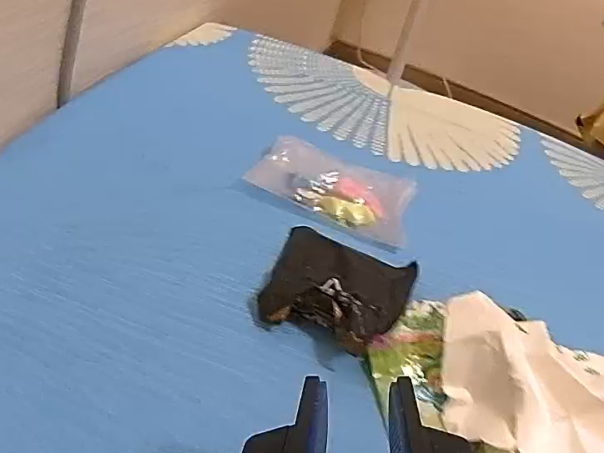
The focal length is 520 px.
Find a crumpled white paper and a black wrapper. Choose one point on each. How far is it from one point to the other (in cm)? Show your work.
Crumpled white paper: at (552, 405), depth ≈ 21.1 cm
Black wrapper: at (335, 292), depth ≈ 21.3 cm
Difference across the image ≈ 10.8 cm
Depth difference = 21.3 - 21.1 = 0.2 cm
Total distance = sqrt(difference across the image^2 + depth difference^2) = sqrt(10.8^2 + 0.2^2) = 10.8 cm
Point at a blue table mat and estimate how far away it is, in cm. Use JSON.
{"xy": [27, 304], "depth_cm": 17.1}
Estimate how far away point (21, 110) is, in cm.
23.9
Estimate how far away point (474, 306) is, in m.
0.22
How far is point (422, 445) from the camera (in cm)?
9.1
